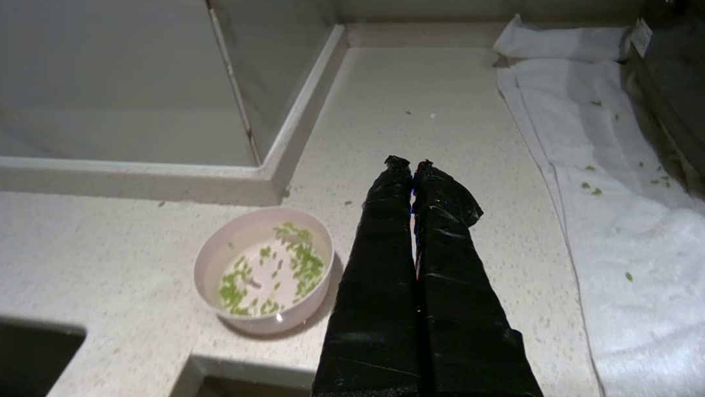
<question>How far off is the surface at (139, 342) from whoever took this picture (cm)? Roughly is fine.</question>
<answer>Approximately 36 cm.</answer>
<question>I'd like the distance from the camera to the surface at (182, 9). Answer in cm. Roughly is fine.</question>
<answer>Approximately 36 cm.</answer>
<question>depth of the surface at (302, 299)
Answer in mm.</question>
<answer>Approximately 329 mm.</answer>
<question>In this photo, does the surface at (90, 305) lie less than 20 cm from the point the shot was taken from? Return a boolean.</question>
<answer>False</answer>
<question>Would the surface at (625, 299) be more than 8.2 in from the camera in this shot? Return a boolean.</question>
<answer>True</answer>
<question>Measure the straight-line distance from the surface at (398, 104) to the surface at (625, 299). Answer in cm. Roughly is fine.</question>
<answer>Approximately 38 cm.</answer>
